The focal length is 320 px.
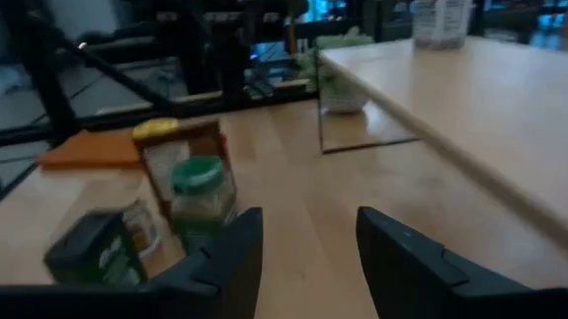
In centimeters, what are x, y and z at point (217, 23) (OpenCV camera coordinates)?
(-9.5, -19.6, 46.0)

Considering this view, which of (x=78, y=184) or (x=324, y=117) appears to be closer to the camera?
(x=78, y=184)

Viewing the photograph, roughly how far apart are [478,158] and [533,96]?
0.111 metres

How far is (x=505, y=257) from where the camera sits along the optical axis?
0.281 metres

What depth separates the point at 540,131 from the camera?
0.166 m

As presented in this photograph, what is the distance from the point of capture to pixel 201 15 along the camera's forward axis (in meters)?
0.406

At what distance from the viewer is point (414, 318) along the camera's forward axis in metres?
0.069

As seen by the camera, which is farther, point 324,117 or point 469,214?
point 324,117

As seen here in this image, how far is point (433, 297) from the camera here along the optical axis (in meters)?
0.062

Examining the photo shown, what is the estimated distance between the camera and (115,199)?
0.426 m

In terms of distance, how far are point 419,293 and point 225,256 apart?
42mm

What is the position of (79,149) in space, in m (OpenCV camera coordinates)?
(-0.361, -0.017, 0.556)

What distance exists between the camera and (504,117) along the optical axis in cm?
18.7

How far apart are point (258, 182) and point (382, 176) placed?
0.541ft

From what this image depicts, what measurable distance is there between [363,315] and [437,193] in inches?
7.70

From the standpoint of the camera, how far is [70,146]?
57.5 centimetres

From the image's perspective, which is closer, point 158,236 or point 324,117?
point 158,236

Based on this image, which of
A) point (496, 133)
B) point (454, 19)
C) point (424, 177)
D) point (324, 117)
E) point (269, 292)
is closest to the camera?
point (496, 133)

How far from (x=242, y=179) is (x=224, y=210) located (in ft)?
0.605

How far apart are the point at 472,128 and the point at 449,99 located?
0.054m

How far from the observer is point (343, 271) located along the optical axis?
283 mm

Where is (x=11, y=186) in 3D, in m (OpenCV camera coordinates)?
(-0.425, 0.042, 0.486)

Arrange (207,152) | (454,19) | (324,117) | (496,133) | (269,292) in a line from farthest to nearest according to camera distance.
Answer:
1. (324,117)
2. (454,19)
3. (207,152)
4. (269,292)
5. (496,133)
